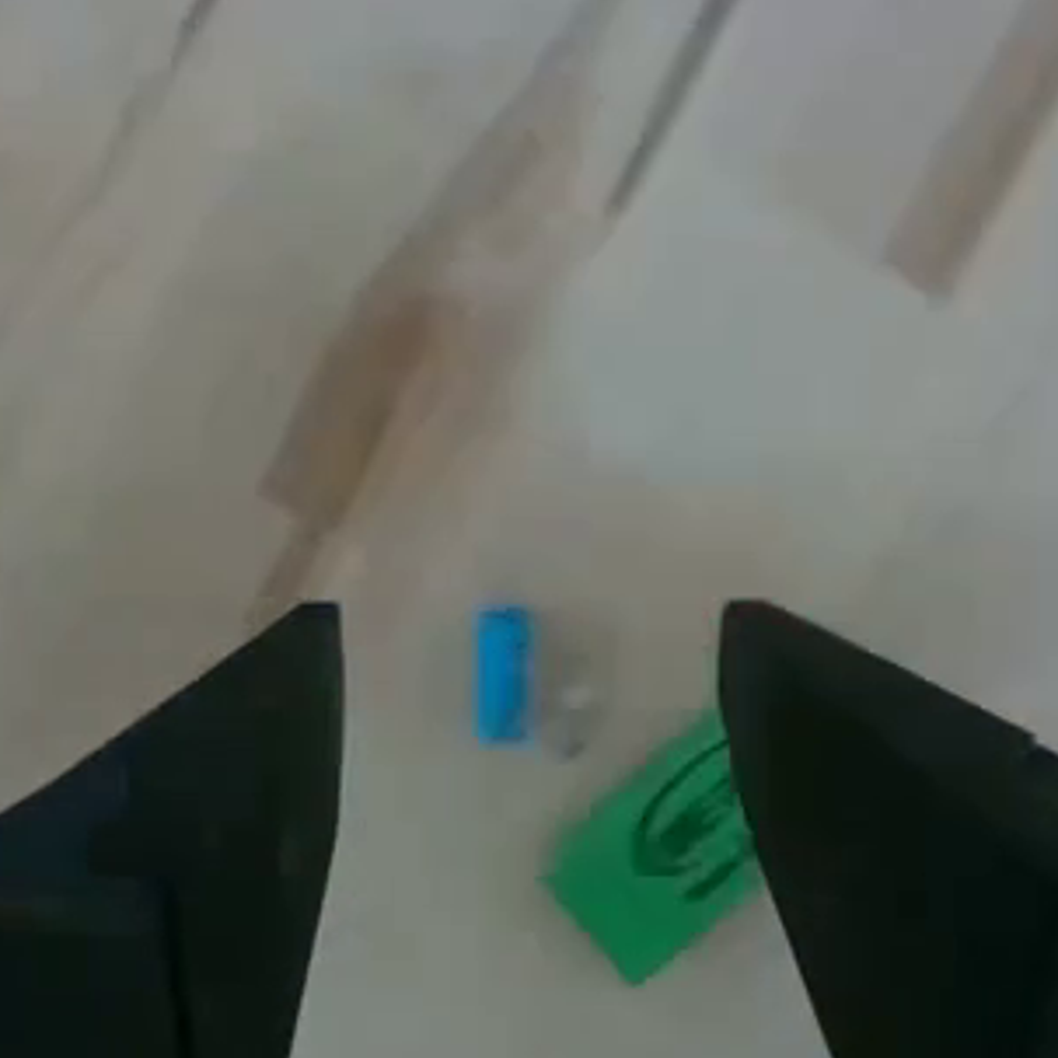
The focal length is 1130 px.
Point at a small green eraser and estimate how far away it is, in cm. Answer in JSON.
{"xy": [651, 874], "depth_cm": 14.0}
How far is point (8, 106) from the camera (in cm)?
12.9
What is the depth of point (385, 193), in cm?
13.4
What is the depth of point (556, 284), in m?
0.137
